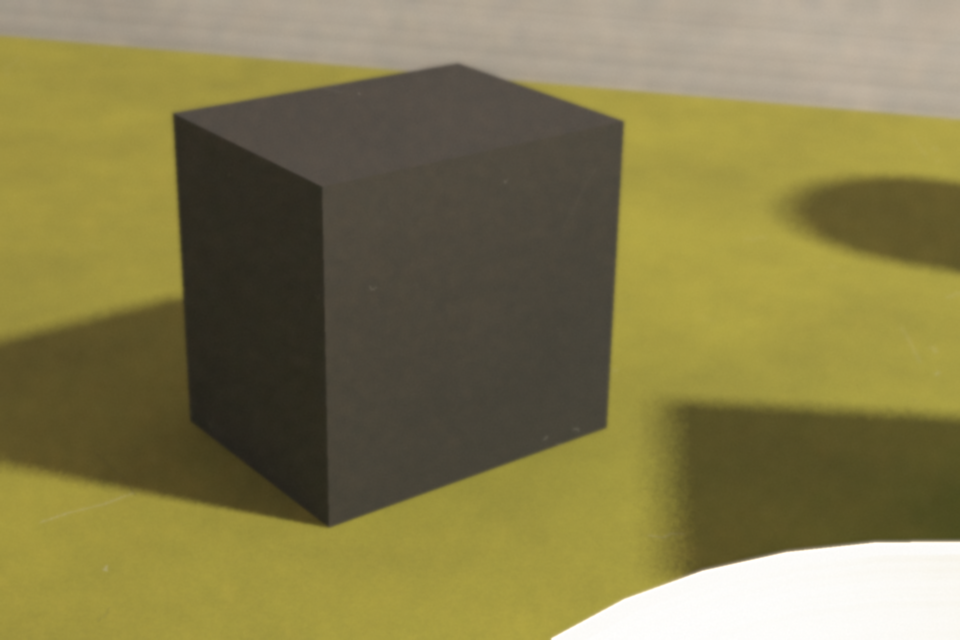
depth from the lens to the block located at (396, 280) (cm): 28.1
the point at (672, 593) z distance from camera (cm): 20.7
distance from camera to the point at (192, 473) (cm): 30.8
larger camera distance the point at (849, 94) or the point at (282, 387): point at (849, 94)
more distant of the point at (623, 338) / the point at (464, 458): point at (623, 338)
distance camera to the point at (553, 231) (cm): 30.1
